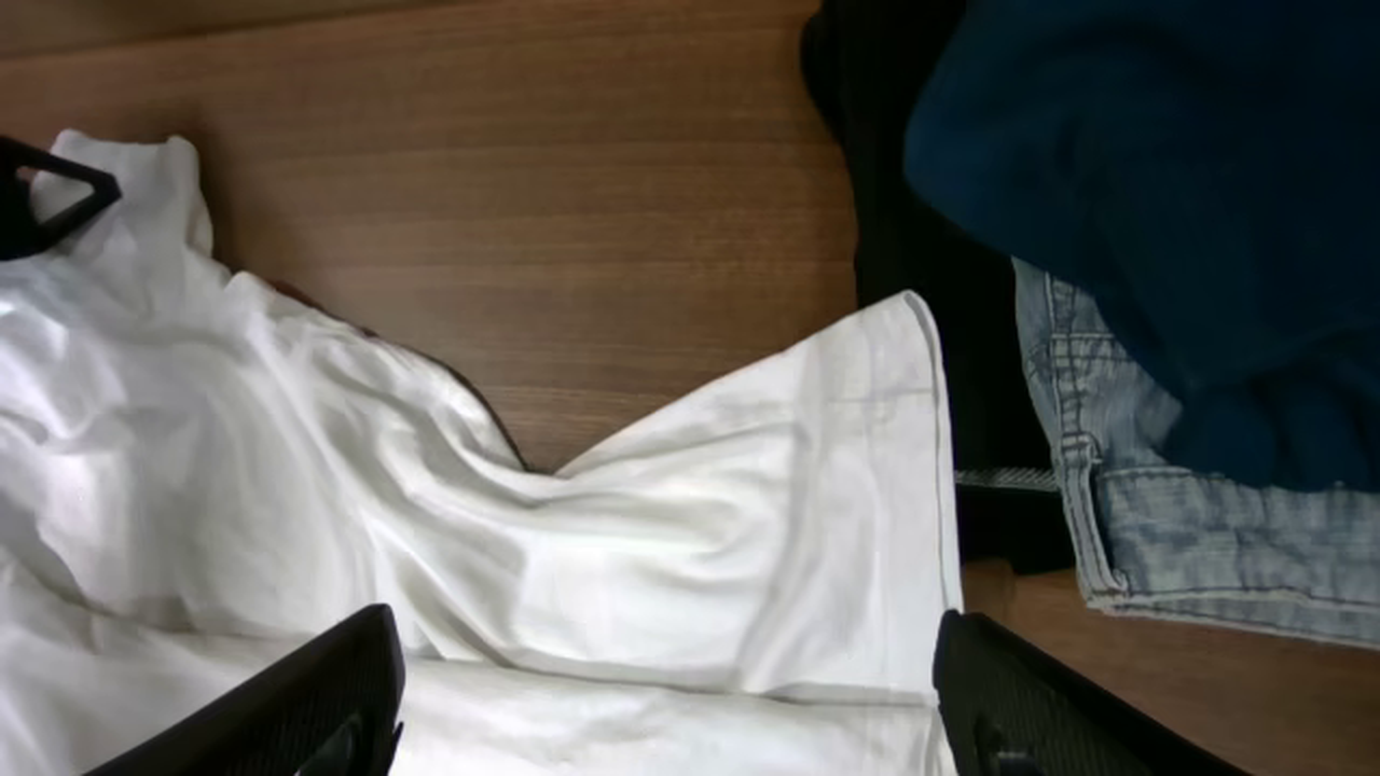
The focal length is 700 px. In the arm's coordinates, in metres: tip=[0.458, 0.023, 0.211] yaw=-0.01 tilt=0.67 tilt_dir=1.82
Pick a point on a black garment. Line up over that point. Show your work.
Black garment: pixel (874, 42)
Going straight down, the gripper lands at: (784, 572)
Offset right in the image ≈ 0.048 m
Offset up in the image ≈ 0.227 m
Image right, in the arm's axes = (cos(yaw), sin(yaw)) = (cos(-0.01), sin(-0.01)) = (1.000, -0.010)
Image up, in the arm's axes = (-sin(yaw), cos(yaw)) = (0.010, 1.000)
Move = offset right × image right + offset up × image up = 0.048 × (1.000, -0.010) + 0.227 × (0.010, 1.000) = (0.050, 0.227) m
New position = tip + move = (0.458, 0.023) + (0.050, 0.227) = (0.508, 0.250) m
Distance to move = √(0.050² + 0.227²) = 0.232 m
Lined up to begin with (within 0.02 m)? 0.232 ≥ 0.02, so no
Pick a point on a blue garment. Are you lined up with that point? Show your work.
Blue garment: pixel (1143, 143)
Going straight down, the gripper lands at: (784, 572)
Offset right in the image ≈ 0.117 m
Offset up in the image ≈ 0.130 m
Image right, in the arm's axes = (cos(yaw), sin(yaw)) = (cos(-0.01), sin(-0.01)) = (1.000, -0.010)
Image up, in the arm's axes = (-sin(yaw), cos(yaw)) = (0.010, 1.000)
Move = offset right × image right + offset up × image up = 0.117 × (1.000, -0.010) + 0.130 × (0.010, 1.000) = (0.118, 0.129) m
New position = tip + move = (0.458, 0.023) + (0.118, 0.129) = (0.576, 0.152) m
Distance to move = √(0.118² + 0.129²) = 0.175 m
Lined up (within 0.02 m)? 0.175 ≥ 0.02, so no
